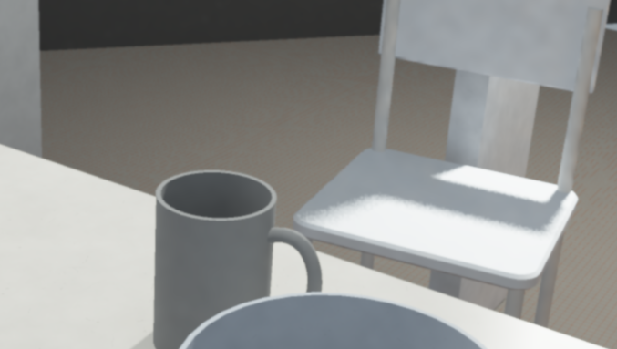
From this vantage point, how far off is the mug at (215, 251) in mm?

roughly 691 mm

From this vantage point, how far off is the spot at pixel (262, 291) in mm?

roughly 723 mm

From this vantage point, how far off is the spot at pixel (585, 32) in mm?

roughly 2036 mm

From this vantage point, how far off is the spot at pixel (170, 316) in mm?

roughly 719 mm

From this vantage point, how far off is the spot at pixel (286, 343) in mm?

roughly 641 mm

